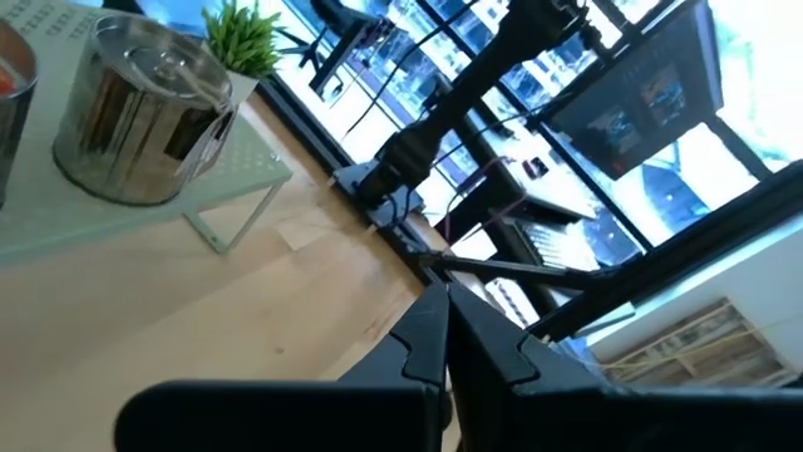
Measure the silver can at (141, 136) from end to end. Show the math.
True size ≈ 11.4 cm
Edges: (119, 203), (175, 33)
Size in pixels = √((175 - 119)² + (203 - 33)²) = 179 px
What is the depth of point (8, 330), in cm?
29.2
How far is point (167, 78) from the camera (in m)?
0.233
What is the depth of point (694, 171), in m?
2.998
